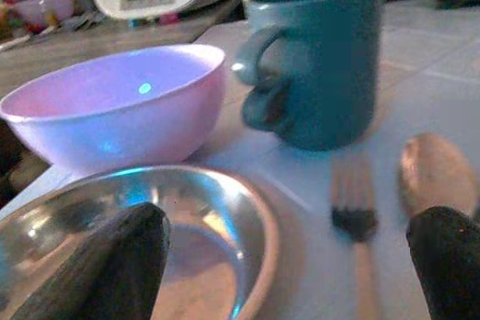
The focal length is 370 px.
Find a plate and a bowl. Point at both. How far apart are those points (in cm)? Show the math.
Plate: pixel (224, 242), depth ≈ 17.9 cm
Bowl: pixel (141, 107), depth ≈ 19.2 cm
Difference across the image ≈ 8.2 cm
Depth difference = 19.2 − 17.9 = 1.3 cm
Distance = √(difference across the image² + depth difference²) = √(8.2² + 1.3²) = 8.3 cm
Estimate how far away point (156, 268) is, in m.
0.090
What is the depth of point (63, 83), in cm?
27.8
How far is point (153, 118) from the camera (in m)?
0.198
